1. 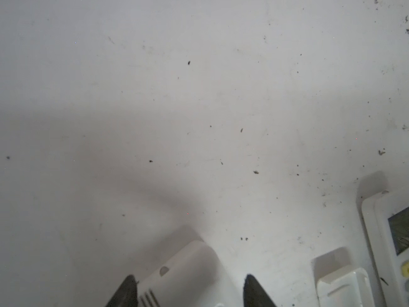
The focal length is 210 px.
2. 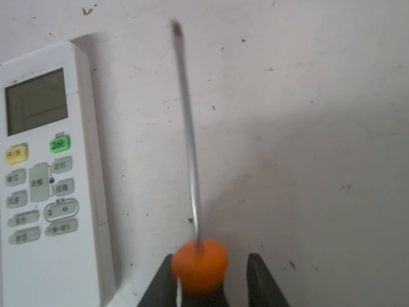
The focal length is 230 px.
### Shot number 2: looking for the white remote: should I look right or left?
left

